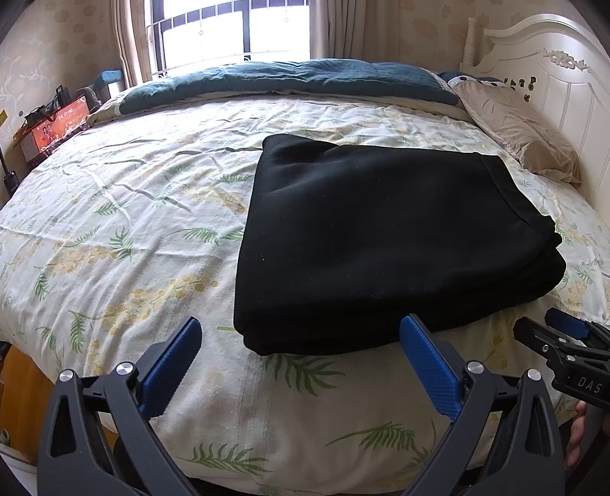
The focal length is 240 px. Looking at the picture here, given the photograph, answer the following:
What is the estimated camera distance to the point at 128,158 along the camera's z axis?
35.3 cm

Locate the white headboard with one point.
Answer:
[554, 72]

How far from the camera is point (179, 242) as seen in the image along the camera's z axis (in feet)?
0.668

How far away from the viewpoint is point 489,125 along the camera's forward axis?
50.7cm

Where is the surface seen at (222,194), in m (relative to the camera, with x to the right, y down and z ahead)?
(-0.092, -0.060, 0.255)

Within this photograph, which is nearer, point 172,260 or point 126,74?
point 172,260

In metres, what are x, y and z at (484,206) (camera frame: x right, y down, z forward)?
(0.163, -0.038, 0.175)

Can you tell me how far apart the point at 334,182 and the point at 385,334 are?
118 mm

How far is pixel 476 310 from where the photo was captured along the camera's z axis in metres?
0.132

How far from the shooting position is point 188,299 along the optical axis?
0.539 feet

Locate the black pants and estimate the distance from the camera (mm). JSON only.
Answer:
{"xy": [384, 238], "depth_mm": 150}

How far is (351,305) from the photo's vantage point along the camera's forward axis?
0.112m

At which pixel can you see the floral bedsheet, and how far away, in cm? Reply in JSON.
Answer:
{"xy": [116, 238], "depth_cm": 20.5}

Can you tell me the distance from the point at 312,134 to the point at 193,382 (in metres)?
0.406

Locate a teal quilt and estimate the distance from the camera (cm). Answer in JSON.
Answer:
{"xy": [285, 80], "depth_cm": 62.3}

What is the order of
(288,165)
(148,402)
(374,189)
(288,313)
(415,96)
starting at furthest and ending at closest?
(415,96) > (288,165) > (374,189) > (288,313) > (148,402)

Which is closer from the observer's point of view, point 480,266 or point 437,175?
point 480,266

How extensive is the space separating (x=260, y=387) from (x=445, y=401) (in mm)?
106

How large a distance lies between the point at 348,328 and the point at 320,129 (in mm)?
398

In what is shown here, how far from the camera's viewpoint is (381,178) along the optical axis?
19.3cm

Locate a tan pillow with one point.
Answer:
[514,127]

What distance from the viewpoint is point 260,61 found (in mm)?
685
